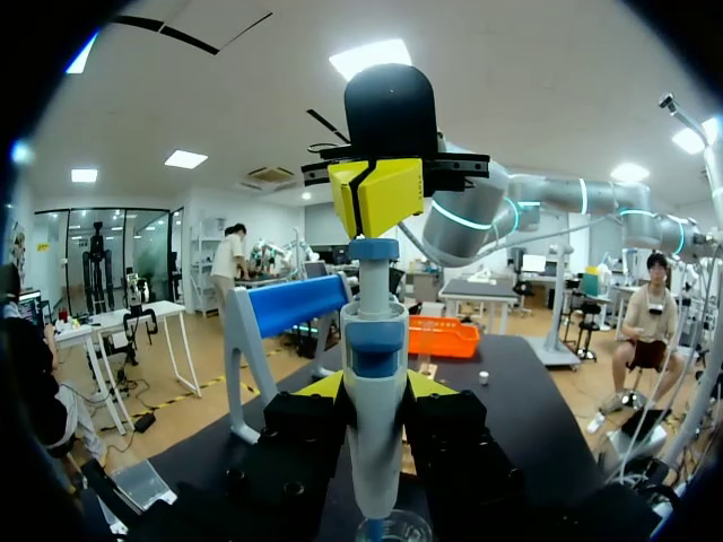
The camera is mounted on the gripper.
In terms of depth, which comes first from the camera: the point at x=272, y=88 or the point at x=285, y=344? Answer in a sentence.
It looks like the point at x=272, y=88 is nearer.
In terms of depth, which comes first from the camera: the point at x=363, y=466 or the point at x=530, y=251? Answer in a sentence.
It looks like the point at x=363, y=466 is nearer.
In terms of depth, which comes first from the camera: the point at x=224, y=162 or the point at x=289, y=235? Answer in a sentence.
It looks like the point at x=224, y=162 is nearer.
Give me the depth of the point at x=528, y=437. Tell me briefly.
Approximately 0.30 meters.
Could you tell me how far apart the point at x=224, y=162 and the point at x=528, y=437 really are? Tell me briefly.
4.27 meters
